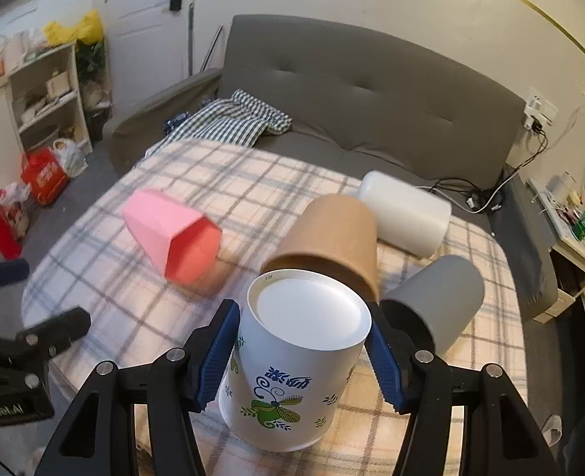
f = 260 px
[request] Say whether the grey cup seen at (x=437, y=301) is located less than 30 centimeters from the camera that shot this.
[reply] Yep.
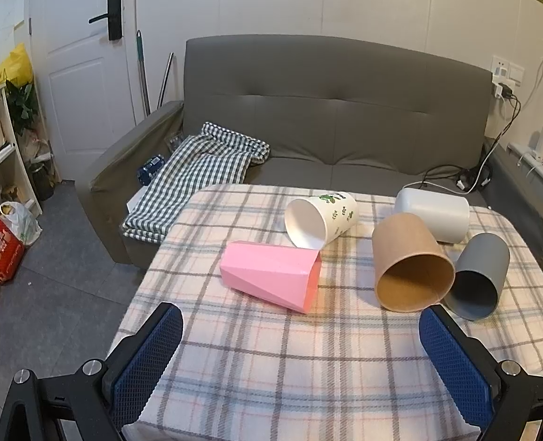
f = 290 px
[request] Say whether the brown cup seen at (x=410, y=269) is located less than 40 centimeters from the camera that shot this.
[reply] Yep.
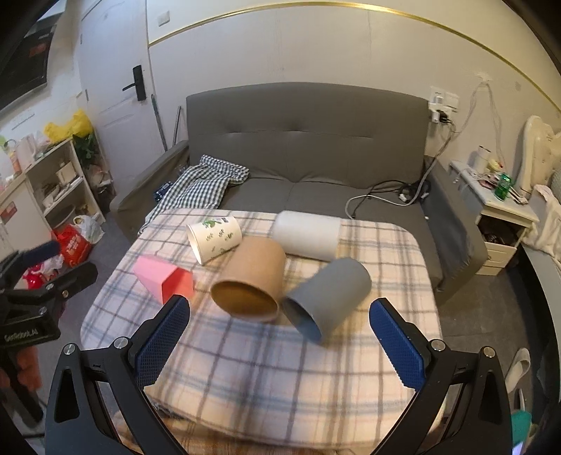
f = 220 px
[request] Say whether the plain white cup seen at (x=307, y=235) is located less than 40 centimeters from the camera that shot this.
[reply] Yep.
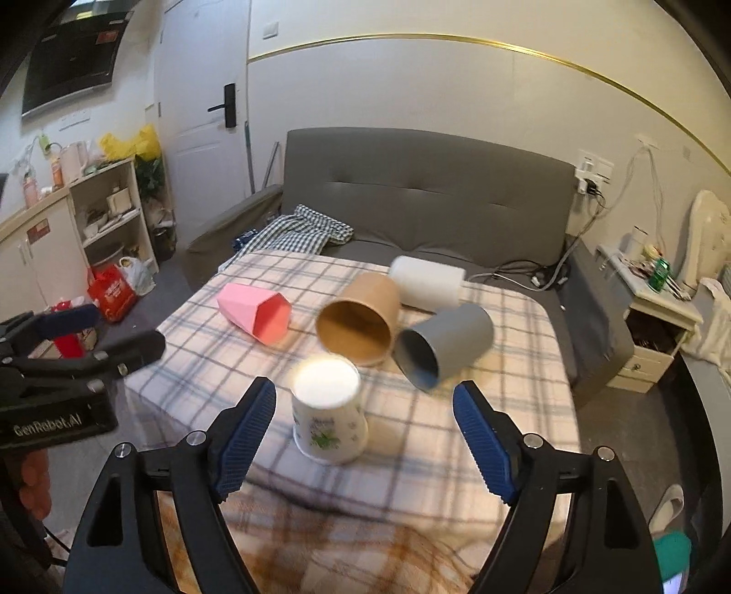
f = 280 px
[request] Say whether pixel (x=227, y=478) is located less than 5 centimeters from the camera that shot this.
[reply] Nope.
